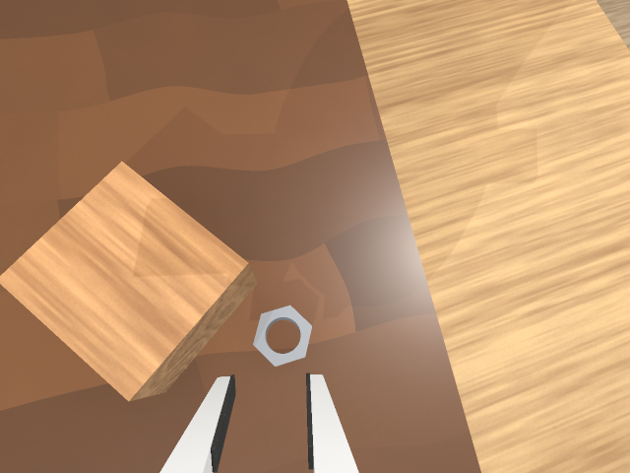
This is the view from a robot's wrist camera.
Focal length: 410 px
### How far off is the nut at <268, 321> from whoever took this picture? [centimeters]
About 14.9 cm.

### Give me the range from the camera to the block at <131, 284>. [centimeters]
About 12.6 cm.

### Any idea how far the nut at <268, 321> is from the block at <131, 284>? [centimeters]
About 4.9 cm.

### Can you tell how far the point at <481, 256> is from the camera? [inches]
About 6.8 in.

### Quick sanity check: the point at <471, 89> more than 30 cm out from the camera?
No.

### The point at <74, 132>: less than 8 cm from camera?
No.

